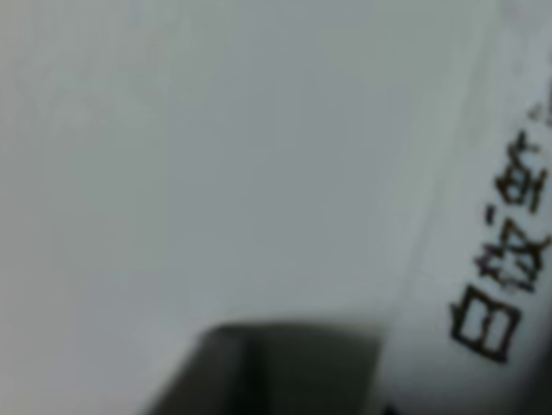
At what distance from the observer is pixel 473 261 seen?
9.9 centimetres

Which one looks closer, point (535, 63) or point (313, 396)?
point (535, 63)

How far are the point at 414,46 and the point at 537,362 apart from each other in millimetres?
31

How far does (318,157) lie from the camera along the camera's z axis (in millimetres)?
108

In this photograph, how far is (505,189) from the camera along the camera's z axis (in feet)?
0.313

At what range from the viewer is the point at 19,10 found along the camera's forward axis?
10.6cm

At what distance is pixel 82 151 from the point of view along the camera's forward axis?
0.366 feet

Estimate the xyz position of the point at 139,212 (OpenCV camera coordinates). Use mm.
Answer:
(-13, 0, 114)

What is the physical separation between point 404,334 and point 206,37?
33 mm

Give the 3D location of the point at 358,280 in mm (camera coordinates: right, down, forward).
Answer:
(8, 7, 114)

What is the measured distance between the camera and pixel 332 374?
0.119 m

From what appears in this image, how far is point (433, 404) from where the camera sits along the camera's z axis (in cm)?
10.6

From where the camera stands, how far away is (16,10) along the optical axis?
0.106 metres

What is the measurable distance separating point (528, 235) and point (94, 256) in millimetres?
45

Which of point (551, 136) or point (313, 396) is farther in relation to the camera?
point (313, 396)

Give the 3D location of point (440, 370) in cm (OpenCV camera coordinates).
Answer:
(1.5, 1.5, 10.4)

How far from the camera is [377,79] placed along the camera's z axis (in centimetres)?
10.4

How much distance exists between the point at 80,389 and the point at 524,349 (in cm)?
4.9

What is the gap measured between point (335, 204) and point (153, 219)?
18mm
